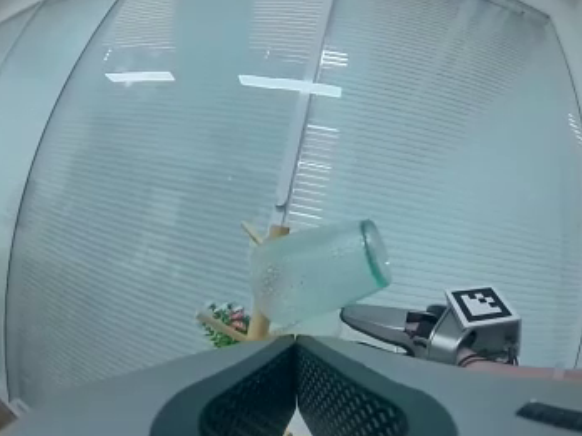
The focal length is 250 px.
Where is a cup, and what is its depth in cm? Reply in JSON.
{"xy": [318, 269], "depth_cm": 17.8}
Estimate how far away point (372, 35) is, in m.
0.774
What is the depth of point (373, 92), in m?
0.729
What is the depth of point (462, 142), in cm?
68.6
